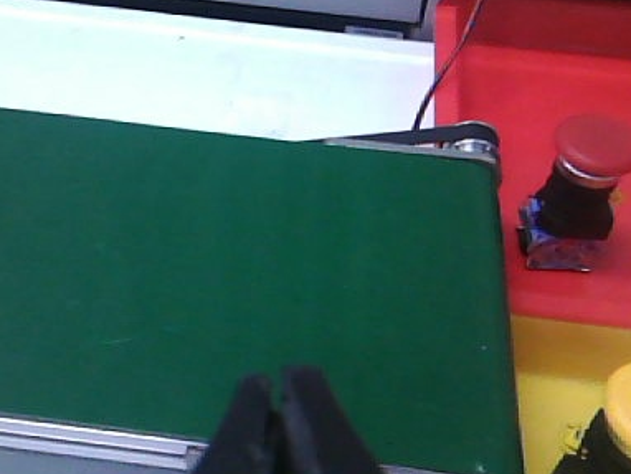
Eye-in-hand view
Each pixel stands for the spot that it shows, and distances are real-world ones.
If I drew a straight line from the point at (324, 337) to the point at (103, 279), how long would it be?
Around 0.087 m.
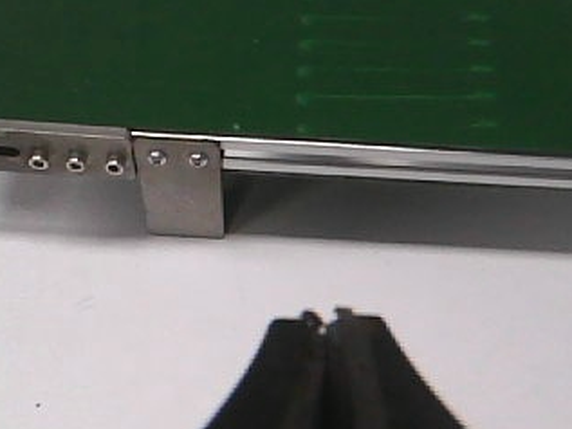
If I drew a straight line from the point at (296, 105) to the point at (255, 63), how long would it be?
Around 0.028 m.
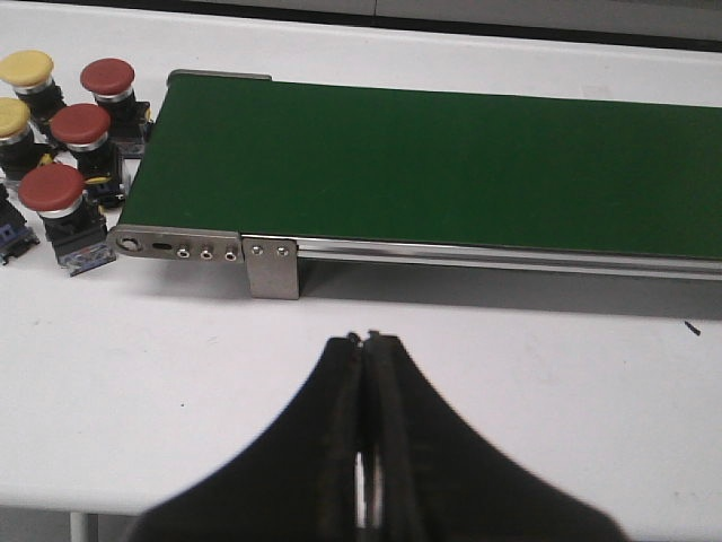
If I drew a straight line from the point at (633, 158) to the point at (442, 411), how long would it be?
Around 0.371 m.
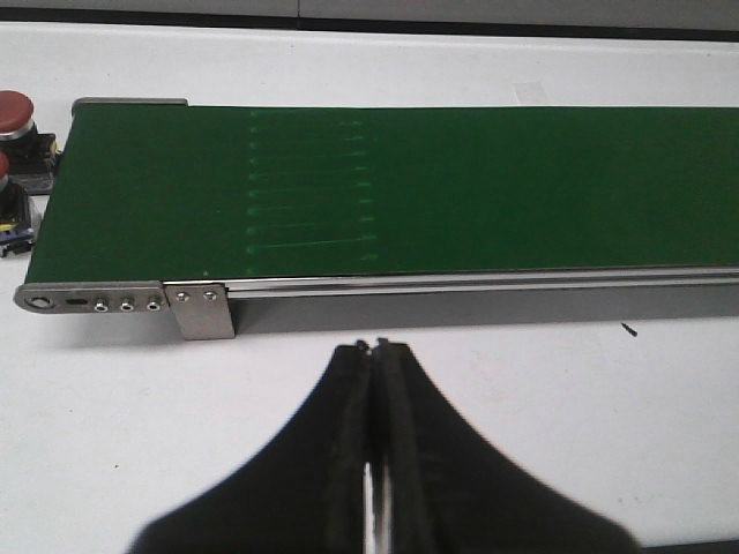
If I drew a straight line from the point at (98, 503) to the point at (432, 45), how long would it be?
Around 0.496 m.
